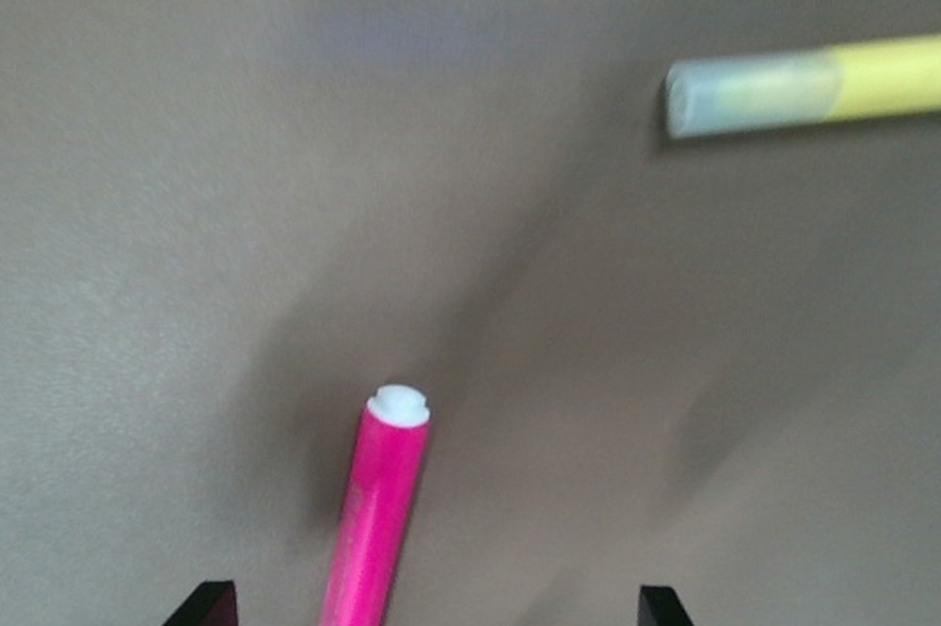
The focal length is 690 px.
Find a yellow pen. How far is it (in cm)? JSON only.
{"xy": [858, 80], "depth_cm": 16.1}
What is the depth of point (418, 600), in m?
0.192
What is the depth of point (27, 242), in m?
0.154
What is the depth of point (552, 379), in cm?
17.9
